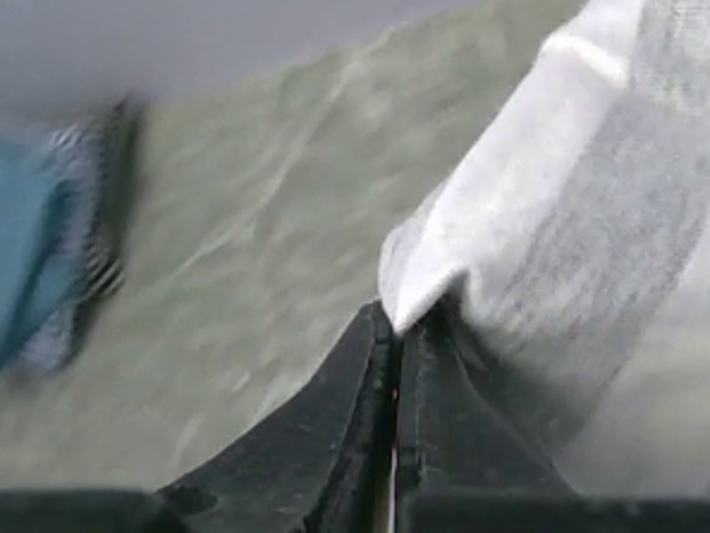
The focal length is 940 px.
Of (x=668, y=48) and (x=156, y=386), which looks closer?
(x=668, y=48)

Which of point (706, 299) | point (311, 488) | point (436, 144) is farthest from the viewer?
point (436, 144)

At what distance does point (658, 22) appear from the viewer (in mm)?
144

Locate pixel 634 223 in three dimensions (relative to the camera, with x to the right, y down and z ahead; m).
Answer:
(0.041, -0.006, 0.136)

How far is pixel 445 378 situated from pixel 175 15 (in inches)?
27.59

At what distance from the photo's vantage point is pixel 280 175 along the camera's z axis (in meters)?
0.760

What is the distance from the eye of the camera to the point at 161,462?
723 mm

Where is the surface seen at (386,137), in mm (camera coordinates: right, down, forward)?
(24, -99, 717)

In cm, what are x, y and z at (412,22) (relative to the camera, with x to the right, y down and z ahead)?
(4.6, -19.5, 74.3)

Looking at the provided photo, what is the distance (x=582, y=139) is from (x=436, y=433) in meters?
0.063

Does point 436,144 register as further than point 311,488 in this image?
Yes

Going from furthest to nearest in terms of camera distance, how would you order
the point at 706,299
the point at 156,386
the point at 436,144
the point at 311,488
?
the point at 156,386, the point at 436,144, the point at 706,299, the point at 311,488

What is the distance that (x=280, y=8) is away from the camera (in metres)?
0.744

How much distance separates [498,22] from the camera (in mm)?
698

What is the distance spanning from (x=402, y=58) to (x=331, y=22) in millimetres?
70

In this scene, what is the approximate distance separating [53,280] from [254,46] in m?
0.252

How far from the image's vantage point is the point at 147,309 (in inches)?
30.87

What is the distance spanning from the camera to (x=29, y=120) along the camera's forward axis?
899 mm

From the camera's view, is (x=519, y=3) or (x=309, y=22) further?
(x=309, y=22)

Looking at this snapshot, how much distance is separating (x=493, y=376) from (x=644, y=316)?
0.078 ft

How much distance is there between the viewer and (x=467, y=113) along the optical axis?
2.245ft

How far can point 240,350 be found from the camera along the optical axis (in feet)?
2.362
